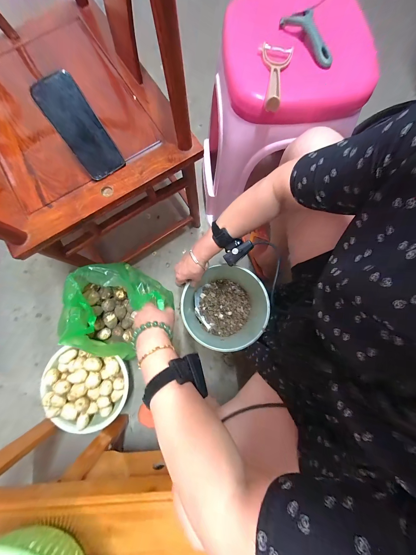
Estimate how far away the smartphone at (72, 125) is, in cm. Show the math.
Opposite edges: (45, 76), (110, 174)
Real size parallel to the image plane ≈ 22.4 cm
Size in pixels = sqrt((110 - 45)^2 + (174 - 76)^2) = 118 px
Focal length ≈ 200 px
Depth = focal length * real size / size in pixels = 200 * 22.4 / 118 = 38.0 cm
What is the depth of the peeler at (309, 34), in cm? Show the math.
Opposite edges: (301, 11), (324, 69)
Real size parallel to the image plane ≈ 11.8 cm
Size in pixels = sqrt((324 - 301)^2 + (69 - 11)^2) = 62 px
Depth = focal length * real size / size in pixels = 200 * 11.8 / 62 = 38.1 cm
